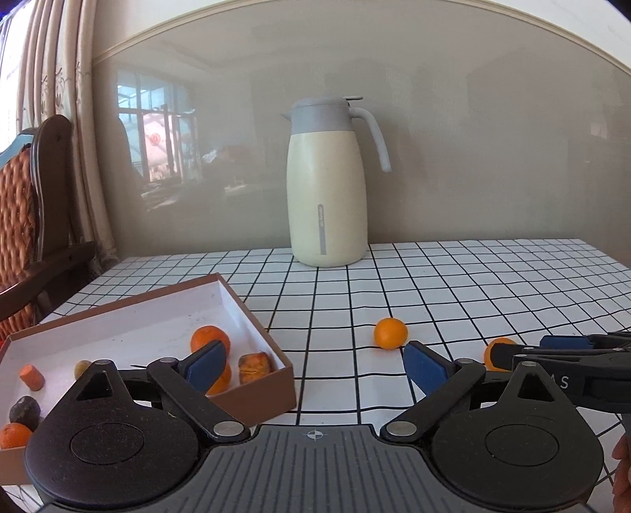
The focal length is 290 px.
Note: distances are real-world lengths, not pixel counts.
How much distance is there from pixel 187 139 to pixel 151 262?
0.901 ft

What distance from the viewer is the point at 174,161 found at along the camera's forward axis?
0.560m

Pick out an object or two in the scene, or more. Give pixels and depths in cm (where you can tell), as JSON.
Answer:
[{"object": "cream thermos jug", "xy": [327, 197], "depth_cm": 43.2}, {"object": "brown box", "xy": [252, 399], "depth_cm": 19.3}, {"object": "wooden chair", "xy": [36, 221]}, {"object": "orange", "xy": [391, 334], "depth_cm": 26.9}]

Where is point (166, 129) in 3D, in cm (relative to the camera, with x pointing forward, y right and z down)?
(53.2, -32.6, -31.5)

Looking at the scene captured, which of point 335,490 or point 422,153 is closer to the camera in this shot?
point 335,490

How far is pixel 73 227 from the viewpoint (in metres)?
0.549

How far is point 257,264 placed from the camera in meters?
0.511

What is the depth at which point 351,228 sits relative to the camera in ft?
1.511

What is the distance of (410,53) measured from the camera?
440 mm

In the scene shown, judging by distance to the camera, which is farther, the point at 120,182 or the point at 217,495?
the point at 120,182

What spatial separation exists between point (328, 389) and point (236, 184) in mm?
470

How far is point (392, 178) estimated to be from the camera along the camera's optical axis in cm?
54.5

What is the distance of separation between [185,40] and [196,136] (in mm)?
244

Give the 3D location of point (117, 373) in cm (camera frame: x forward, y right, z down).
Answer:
(7.6, -6.4, 3.2)

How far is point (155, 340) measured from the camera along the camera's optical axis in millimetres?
305

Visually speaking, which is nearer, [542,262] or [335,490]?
[335,490]

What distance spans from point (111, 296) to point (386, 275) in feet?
1.524

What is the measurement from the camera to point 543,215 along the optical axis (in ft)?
1.753
